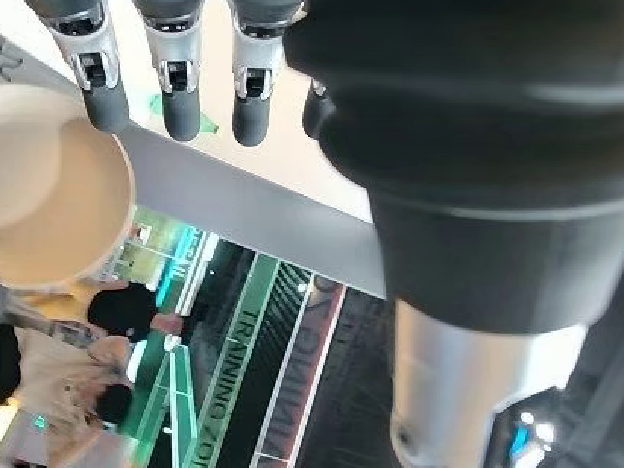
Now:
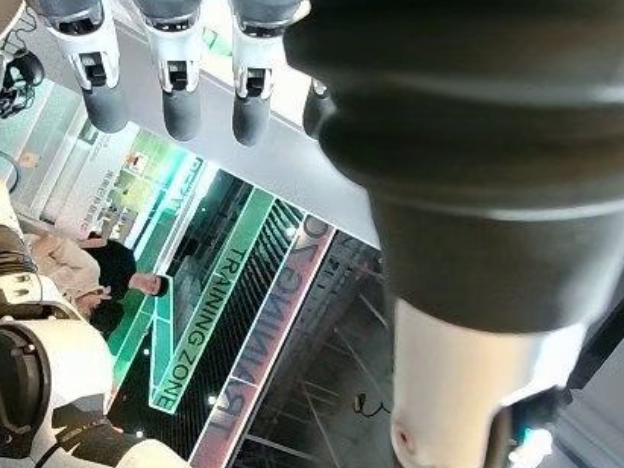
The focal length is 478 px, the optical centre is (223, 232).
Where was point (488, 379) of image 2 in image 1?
on the gripper
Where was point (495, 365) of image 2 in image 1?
on the gripper
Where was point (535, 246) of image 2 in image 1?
on the gripper
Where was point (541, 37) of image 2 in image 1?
on the gripper
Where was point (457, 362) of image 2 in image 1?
on the gripper
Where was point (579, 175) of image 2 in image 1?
on the gripper
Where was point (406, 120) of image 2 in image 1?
on the gripper
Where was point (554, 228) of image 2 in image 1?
on the gripper
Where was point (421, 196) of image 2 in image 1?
on the gripper
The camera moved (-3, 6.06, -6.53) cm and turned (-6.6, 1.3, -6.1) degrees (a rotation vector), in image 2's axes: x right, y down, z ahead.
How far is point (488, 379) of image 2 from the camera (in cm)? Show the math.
Match in image 1: it moves with the camera, so can't triangulate
Depth ≈ 7.5 cm
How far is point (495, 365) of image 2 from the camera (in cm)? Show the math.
Match in image 1: it moves with the camera, so can't triangulate
Depth ≈ 7.3 cm
